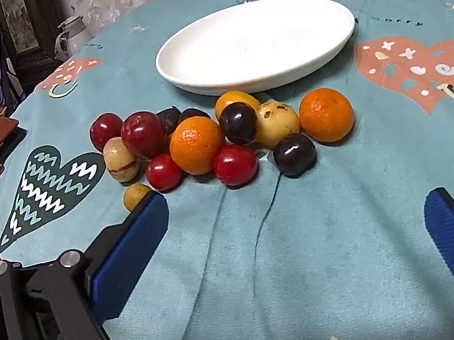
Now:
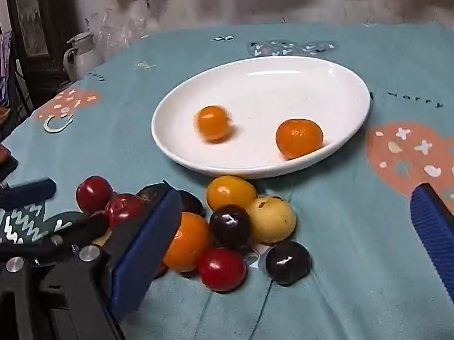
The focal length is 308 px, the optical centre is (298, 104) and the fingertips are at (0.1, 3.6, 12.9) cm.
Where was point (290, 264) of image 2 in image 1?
[297, 153]
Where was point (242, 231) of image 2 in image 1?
[250, 126]
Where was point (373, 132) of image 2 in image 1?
[360, 46]
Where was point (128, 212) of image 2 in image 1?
[143, 126]
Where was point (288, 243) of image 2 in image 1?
[293, 137]
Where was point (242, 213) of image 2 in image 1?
[248, 110]
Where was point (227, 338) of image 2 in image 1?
[244, 224]
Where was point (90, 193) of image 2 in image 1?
[103, 128]
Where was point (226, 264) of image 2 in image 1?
[238, 159]
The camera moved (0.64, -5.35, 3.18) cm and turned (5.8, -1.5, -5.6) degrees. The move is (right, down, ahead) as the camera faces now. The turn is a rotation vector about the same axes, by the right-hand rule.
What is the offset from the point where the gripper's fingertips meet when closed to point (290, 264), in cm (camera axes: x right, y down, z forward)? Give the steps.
In image 1: (297, 153)
Lens distortion: too large to triangulate
Estimated depth ~ 18.4 cm
Right of the camera ~ -0.5 cm
Down from the camera ~ 10.6 cm
From the fingertips = (right, down, depth) - fingertips = (-0.5, 10.6, 18.4) - (0.1, 3.6, 12.9) = (-0.6, 7.0, 5.5) cm
Would the fingertips close on that exact spot? no
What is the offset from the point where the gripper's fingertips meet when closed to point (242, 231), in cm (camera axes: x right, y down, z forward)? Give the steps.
In image 1: (250, 126)
Lens distortion: too large to triangulate
Estimated depth ~ 19.2 cm
Right of the camera ~ -3.7 cm
Down from the camera ~ 8.5 cm
From the fingertips = (right, down, depth) - fingertips = (-3.7, 8.5, 19.2) - (0.1, 3.6, 12.9) = (-3.8, 4.9, 6.3) cm
Would the fingertips close on that exact spot? no
